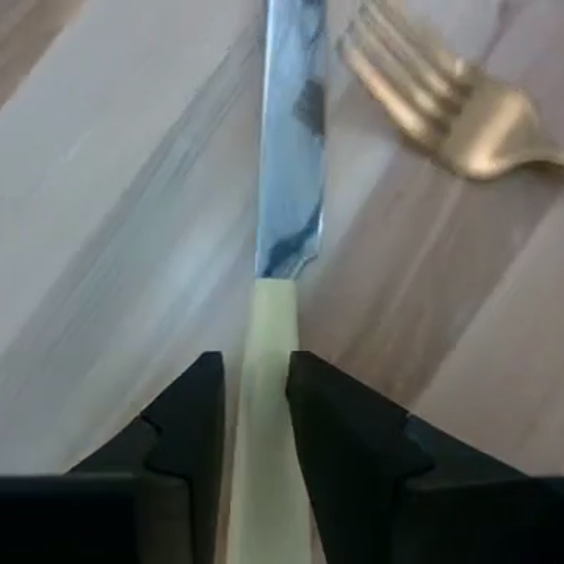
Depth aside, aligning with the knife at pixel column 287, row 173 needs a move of 0.009 meters right and 0.039 meters up.
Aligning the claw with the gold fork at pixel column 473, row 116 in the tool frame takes 0.055 meters right and 0.052 meters up.
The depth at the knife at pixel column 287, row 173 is 0.126 meters.
